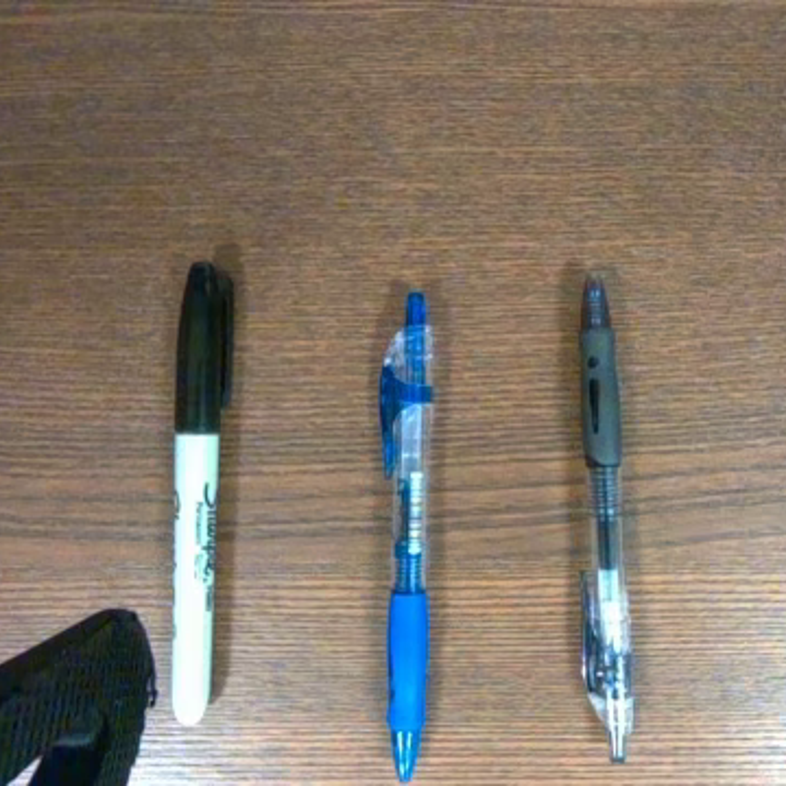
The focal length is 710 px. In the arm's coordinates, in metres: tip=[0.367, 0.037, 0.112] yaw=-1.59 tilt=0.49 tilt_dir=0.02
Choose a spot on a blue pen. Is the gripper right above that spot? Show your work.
Blue pen: pixel (407, 525)
Going straight down, the gripper lands at: (506, 521)
Gap right in the image ≈ -0.029 m
Gap up in the image ≈ -0.001 m
Image right, in the arm's axes = (cos(yaw), sin(yaw)) = (cos(-1.59), sin(-1.59)) = (-0.019, -1.000)
Image up, in the arm's axes = (-sin(yaw), cos(yaw)) = (1.000, -0.019)
Move = gap right × image right + gap up × image up = -0.029 × (-0.019, -1.000) + (-0.001) × (1.000, -0.019) = (0.000, 0.029) m
Target = tip + move = (0.367, 0.037) + (0.000, 0.029) = (0.367, 0.066) m
Distance to move = √(0.000² + 0.029²) = 0.029 m
Lined up (within 0.02 m)? 0.029 ≥ 0.02, so no
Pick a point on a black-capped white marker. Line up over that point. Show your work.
Black-capped white marker: pixel (195, 485)
Going straight down, the gripper lands at: (506, 521)
Gap right in the image ≈ -0.090 m
Gap up in the image ≈ 0.010 m
Image right, in the arm's axes = (cos(yaw), sin(yaw)) = (cos(-1.59), sin(-1.59)) = (-0.019, -1.000)
Image up, in the arm's axes = (-sin(yaw), cos(yaw)) = (1.000, -0.019)
Move = gap right × image right + gap up × image up = -0.090 × (-0.019, -1.000) + 0.010 × (1.000, -0.019) = (0.012, 0.090) m
Target = tip + move = (0.367, 0.037) + (0.012, 0.090) = (0.379, 0.127) m
Distance to move = √(0.012² + 0.090²) = 0.091 m
Lined up before the move (within 0.02 m)? 0.091 ≥ 0.02, so no
